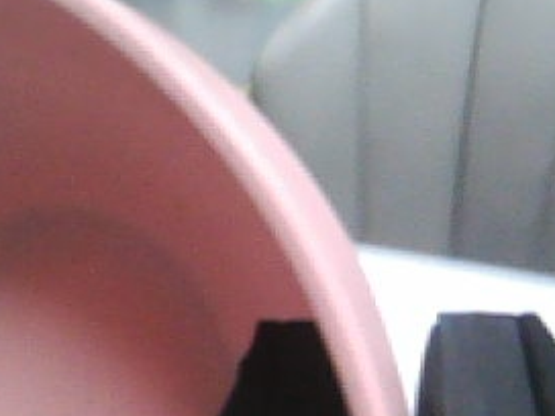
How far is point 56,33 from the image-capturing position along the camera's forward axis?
0.401 feet

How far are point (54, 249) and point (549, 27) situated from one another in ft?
3.264

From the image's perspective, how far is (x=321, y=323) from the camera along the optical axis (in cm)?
8.9

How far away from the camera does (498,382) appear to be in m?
0.097

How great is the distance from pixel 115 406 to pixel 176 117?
0.058 metres

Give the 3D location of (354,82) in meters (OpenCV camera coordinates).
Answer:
(0.087, -0.144, 1.143)

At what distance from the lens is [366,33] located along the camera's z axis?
1.139 meters

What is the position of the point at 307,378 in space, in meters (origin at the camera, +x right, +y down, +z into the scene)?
(0.003, 0.017, 0.100)

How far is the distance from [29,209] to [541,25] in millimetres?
1002

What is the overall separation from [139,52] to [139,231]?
55 mm

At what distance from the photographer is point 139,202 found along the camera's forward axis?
0.471 feet

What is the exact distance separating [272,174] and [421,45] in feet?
3.523

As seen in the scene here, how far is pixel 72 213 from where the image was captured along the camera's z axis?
153 mm

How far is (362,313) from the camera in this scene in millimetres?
91

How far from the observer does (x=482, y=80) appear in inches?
44.59

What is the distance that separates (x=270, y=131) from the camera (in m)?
0.101

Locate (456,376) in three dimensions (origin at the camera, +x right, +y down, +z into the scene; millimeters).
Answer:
(17, 16, 97)

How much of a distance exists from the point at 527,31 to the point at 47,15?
1.033m
